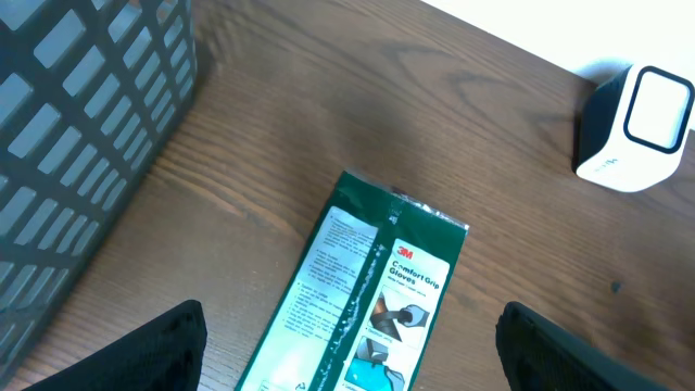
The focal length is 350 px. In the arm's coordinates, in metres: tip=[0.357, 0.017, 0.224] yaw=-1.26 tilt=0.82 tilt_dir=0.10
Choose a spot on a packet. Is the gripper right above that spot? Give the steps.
Packet: pixel (345, 336)
Going straight down, the gripper lands at: (290, 318)
Offset right in the picture ≈ 0.048 m
Offset up in the picture ≈ -0.013 m
Picture right, in the arm's axes = (cos(yaw), sin(yaw)) = (cos(-1.26), sin(-1.26)) = (0.306, -0.952)
Picture up, in the arm's axes = (-sin(yaw), cos(yaw)) = (0.952, 0.306)
Move = offset right × picture right + offset up × picture up = 0.048 × (0.306, -0.952) + (-0.013) × (0.952, 0.306) = (0.002, -0.050) m
Target = tip + move = (0.357, 0.017) + (0.002, -0.050) = (0.359, -0.033) m
Distance to move = √(0.002² + (-0.050)²) = 0.050 m
Lined up (within 0.02 m)? 0.050 ≥ 0.02, so no
